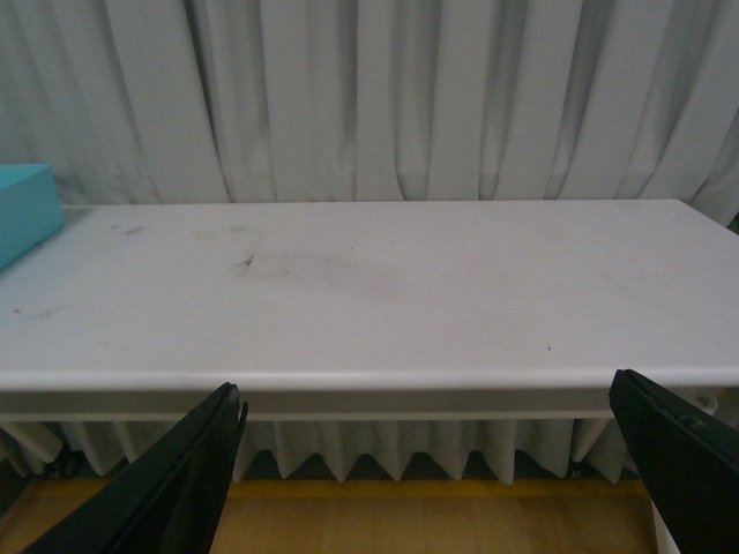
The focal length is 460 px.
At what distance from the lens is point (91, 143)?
743mm

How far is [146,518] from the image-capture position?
0.066 m

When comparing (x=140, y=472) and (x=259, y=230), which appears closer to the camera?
(x=140, y=472)

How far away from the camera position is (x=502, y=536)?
0.948 m

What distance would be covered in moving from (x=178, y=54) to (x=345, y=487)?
0.869m

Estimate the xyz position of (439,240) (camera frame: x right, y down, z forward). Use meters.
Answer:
(0.101, -0.061, 0.673)

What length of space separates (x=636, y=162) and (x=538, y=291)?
1.193ft

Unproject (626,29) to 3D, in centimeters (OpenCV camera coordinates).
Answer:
(36.1, -35.7, 64.2)

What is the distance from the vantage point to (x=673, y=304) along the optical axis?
1.752 feet

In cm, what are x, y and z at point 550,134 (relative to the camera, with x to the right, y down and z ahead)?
(28.2, -23.2, 71.6)

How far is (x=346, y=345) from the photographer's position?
19.40 inches

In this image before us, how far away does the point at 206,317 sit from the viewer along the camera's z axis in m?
0.535

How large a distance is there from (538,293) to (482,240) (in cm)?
14.3

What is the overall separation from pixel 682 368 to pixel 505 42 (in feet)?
1.623

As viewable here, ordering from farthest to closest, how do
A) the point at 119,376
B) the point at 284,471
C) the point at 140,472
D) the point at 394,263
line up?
the point at 284,471
the point at 394,263
the point at 119,376
the point at 140,472

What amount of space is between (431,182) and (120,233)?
493mm

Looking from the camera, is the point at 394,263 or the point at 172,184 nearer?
the point at 394,263

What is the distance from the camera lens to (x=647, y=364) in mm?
452

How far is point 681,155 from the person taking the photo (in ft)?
2.382

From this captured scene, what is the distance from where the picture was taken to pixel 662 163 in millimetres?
734

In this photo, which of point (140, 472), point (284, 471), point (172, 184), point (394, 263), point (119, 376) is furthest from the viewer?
point (284, 471)

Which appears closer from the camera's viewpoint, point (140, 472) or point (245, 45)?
point (140, 472)

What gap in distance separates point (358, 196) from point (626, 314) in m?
0.437
